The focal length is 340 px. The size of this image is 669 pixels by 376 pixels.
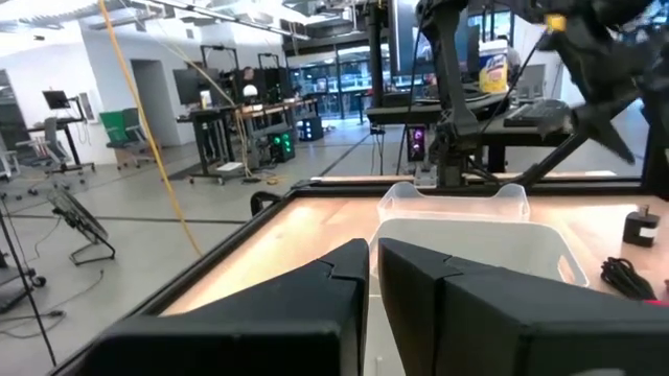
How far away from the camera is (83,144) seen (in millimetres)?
4909

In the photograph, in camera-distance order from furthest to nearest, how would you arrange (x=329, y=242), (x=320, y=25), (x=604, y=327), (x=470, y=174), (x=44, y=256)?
(x=320, y=25)
(x=44, y=256)
(x=470, y=174)
(x=329, y=242)
(x=604, y=327)

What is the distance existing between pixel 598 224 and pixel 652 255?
0.332 ft

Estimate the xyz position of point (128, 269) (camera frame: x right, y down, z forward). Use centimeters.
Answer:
(-146.4, 54.8, 234.9)

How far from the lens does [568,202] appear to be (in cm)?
62.4

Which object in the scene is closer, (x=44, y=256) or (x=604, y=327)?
(x=604, y=327)

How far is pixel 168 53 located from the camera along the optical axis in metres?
4.901

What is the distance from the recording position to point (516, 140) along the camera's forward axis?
1.036 meters

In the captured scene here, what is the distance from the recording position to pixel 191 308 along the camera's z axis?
44.5cm

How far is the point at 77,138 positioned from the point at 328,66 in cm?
379.1

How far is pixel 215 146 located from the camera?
12.858 ft

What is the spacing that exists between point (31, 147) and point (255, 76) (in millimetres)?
3119

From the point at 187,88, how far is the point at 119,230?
1659mm

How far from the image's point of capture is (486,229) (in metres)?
0.412

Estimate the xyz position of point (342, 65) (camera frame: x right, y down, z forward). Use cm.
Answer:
(6.8, -172.1, 459.8)

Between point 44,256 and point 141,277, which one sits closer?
point 141,277

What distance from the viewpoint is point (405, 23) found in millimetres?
1190

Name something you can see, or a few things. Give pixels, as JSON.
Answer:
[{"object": "bins", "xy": [372, 274]}]
